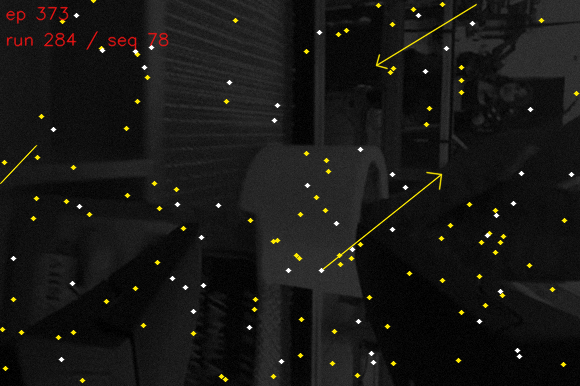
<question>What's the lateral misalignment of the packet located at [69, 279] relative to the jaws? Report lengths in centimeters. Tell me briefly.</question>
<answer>Roughly 5.9 cm to the left.</answer>
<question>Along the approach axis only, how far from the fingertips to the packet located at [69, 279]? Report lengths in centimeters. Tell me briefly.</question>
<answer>0.8 cm or so.</answer>
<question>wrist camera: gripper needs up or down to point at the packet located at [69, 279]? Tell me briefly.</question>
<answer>Nudge it down.</answer>
